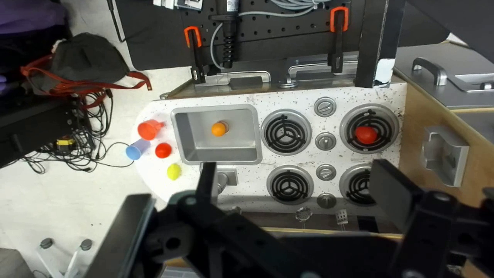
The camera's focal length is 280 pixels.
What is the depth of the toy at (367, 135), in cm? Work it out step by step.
Physical size ≈ 5.2 cm
Endpoints: (355, 134), (377, 136)
Size in the image = √((377 − 355)² + (136 − 134)²) = 22 px
Depth = focal length × physical size ÷ size in the image = 280 × 5.2 ÷ 22 = 66.2 cm
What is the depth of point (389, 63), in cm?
48.9
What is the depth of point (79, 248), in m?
2.235
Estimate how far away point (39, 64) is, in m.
1.415
